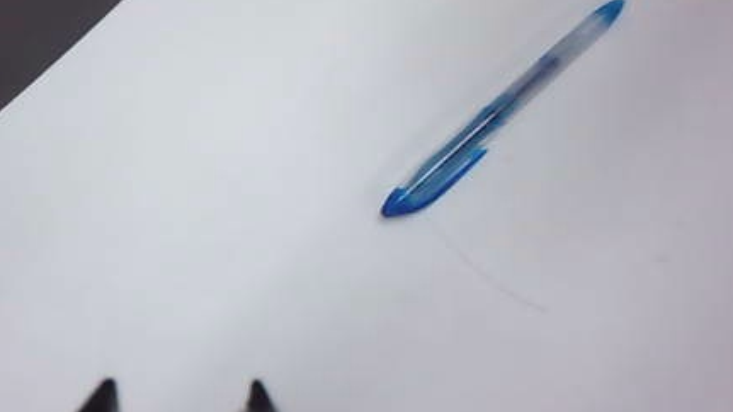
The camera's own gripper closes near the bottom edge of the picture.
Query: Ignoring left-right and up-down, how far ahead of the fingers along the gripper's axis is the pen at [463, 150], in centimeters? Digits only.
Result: 22.0
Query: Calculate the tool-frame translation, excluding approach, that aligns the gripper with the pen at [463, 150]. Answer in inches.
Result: right 3.8; down 4.1
